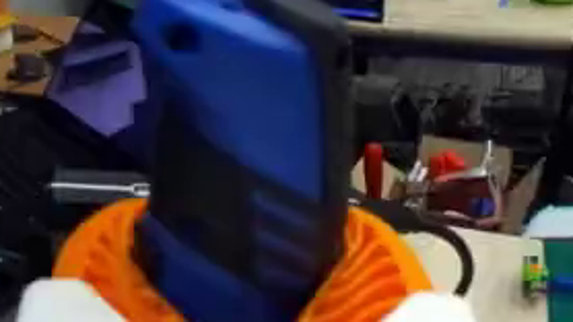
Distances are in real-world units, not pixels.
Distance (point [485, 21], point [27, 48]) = 1.26 m
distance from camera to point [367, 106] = 2.66 m
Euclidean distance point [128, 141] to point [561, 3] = 1.82 m
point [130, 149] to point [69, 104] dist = 0.18 m
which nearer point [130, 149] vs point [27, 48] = point [130, 149]
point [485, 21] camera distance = 2.19 m
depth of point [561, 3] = 2.38 m
